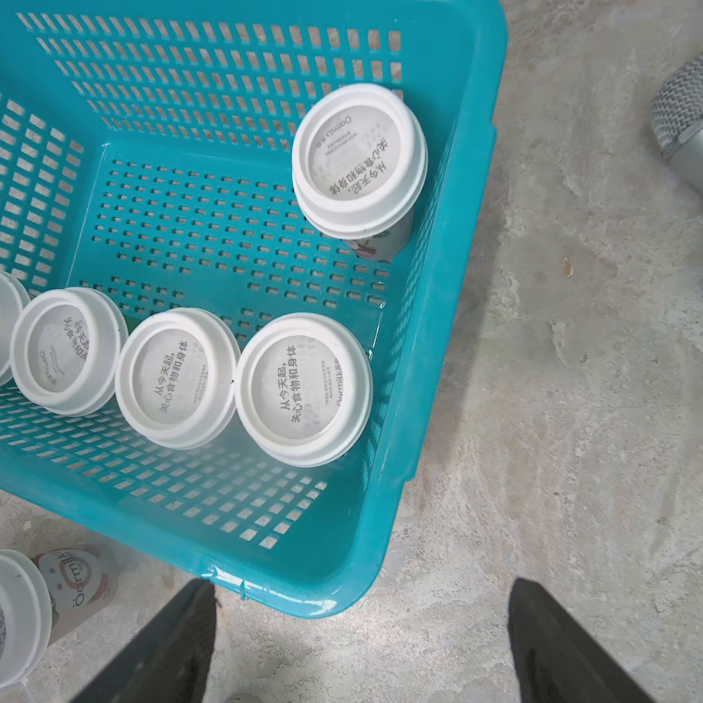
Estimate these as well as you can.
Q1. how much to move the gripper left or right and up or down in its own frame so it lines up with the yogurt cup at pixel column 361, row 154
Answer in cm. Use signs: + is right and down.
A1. -0.3, -9.0

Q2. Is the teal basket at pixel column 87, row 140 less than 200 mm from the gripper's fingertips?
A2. Nope

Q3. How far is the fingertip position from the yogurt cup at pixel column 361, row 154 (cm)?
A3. 19.8

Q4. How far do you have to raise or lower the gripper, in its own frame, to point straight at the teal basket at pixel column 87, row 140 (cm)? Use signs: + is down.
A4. -10.2

